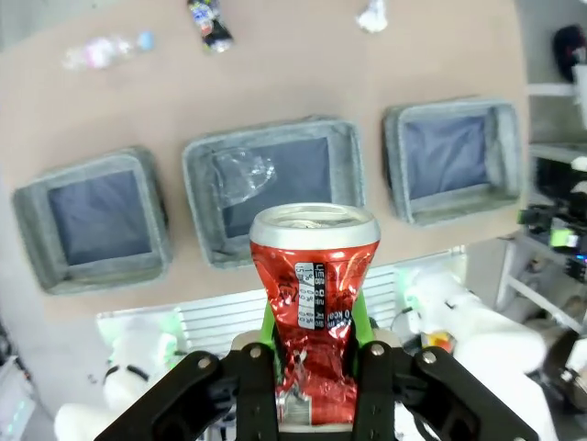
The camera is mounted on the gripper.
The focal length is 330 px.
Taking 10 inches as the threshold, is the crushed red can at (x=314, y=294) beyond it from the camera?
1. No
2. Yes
1. No

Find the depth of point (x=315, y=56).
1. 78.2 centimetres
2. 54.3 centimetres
2. 54.3 centimetres

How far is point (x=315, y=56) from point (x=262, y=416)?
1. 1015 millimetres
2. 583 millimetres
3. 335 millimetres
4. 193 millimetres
2. 583 millimetres

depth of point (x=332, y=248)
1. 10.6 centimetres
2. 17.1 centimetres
1. 10.6 centimetres

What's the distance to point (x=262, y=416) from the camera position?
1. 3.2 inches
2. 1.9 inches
1. 3.2 inches

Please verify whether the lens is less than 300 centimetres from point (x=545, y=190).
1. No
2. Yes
2. Yes

